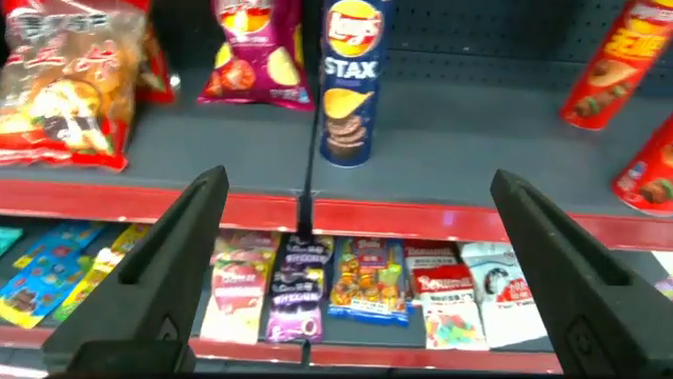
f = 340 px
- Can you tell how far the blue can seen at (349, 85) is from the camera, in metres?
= 0.350
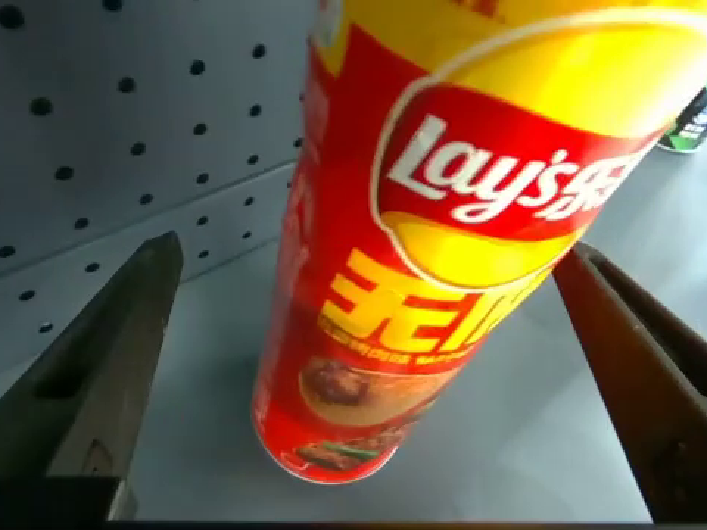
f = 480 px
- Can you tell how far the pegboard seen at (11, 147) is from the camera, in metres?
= 0.147
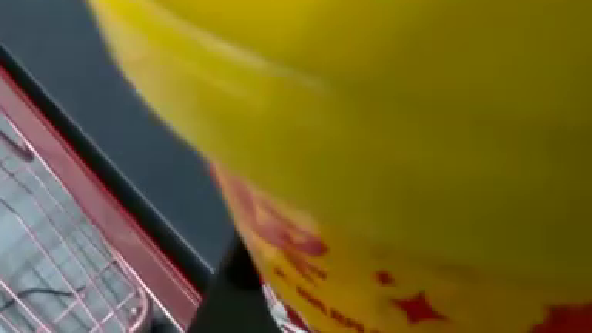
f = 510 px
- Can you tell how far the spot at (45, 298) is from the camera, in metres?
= 1.349
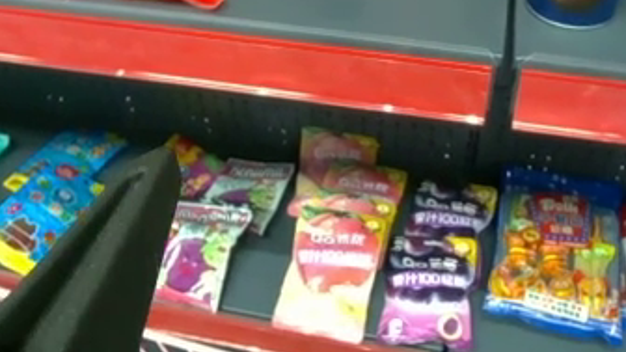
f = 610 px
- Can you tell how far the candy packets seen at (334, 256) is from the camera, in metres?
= 0.753
